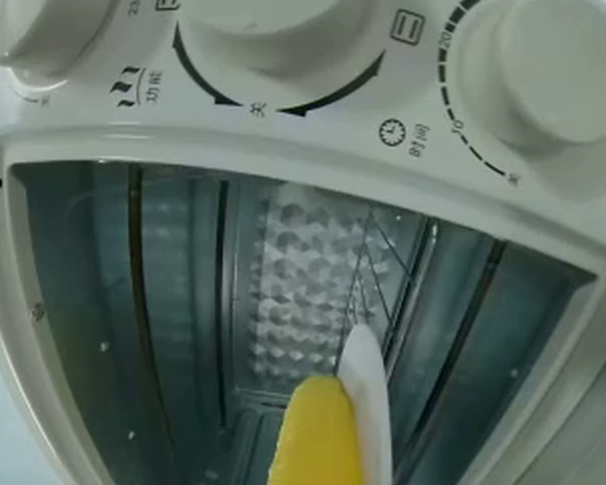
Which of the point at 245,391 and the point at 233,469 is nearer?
the point at 233,469

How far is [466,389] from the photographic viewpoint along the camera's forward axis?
0.488 feet

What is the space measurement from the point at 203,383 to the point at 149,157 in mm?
296

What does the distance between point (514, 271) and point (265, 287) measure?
271mm

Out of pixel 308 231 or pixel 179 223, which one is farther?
pixel 308 231

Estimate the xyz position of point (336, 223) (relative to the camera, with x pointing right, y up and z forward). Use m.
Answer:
(0.034, 0.021, 0.327)

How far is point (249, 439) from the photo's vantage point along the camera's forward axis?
316 millimetres

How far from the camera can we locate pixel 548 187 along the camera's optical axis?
66 millimetres

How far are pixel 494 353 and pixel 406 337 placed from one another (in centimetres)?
17.7

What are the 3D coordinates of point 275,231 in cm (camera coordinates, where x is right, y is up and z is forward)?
(-2.9, 1.2, 33.6)

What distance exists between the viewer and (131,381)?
0.17 m

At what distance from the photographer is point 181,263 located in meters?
0.27

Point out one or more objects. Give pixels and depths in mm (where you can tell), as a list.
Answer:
- plate (364, 399)
- white microwave (299, 127): 71 mm
- yellow food (318, 445)

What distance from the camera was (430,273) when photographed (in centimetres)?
28.6

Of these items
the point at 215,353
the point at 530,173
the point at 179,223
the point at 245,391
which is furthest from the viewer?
the point at 245,391

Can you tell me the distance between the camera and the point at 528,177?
66 mm

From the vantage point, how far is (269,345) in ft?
1.22

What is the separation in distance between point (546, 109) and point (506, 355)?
0.14m
